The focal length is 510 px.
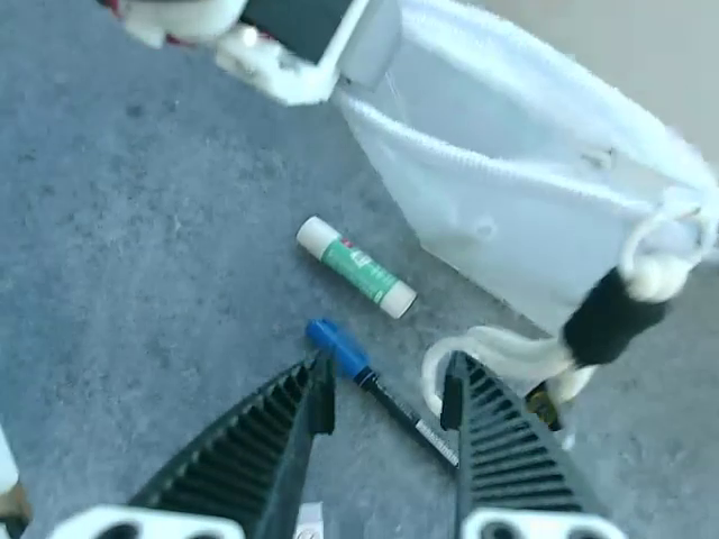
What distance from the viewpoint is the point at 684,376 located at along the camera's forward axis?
320 millimetres

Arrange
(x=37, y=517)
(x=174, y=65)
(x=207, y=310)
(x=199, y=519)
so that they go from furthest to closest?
1. (x=174, y=65)
2. (x=207, y=310)
3. (x=37, y=517)
4. (x=199, y=519)

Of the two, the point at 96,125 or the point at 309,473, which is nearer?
the point at 309,473

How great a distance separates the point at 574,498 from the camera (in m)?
0.080

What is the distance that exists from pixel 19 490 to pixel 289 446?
205mm

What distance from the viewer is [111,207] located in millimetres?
316

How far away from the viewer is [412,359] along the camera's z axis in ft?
0.964

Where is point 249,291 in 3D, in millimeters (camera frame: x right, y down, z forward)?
(-73, 13, 300)

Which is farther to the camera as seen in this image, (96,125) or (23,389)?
(96,125)

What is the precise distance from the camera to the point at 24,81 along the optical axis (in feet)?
1.181

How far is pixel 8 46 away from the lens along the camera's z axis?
0.377 meters

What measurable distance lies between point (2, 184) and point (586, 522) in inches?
14.25

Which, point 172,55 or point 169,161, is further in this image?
point 172,55

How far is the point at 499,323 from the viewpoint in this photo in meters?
0.317

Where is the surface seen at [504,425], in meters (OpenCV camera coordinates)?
(0.026, 0.030, 0.098)

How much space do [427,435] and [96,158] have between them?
27.2cm

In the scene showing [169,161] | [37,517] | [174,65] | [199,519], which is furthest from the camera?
[174,65]

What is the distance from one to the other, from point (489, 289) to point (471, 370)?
197 millimetres

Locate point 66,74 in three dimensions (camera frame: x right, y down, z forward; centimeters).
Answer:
(-22.3, -14.3, 37.1)

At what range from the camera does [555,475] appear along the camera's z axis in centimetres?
8.5

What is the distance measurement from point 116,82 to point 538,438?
1.294 feet

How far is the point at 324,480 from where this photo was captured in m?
0.252
